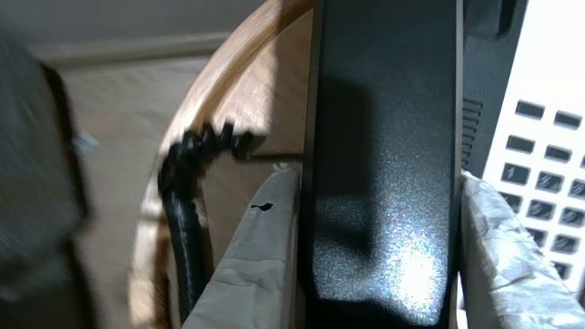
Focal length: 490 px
Between the spot at pixel (324, 116) and the spot at pixel (507, 52), the more distant from the lens is the spot at pixel (507, 52).
The distance from the camera to the spot at pixel (433, 151) is 10cm.
Measured in 3D, the distance from the spot at pixel (507, 52) to the spot at pixel (177, 186) is 18cm.
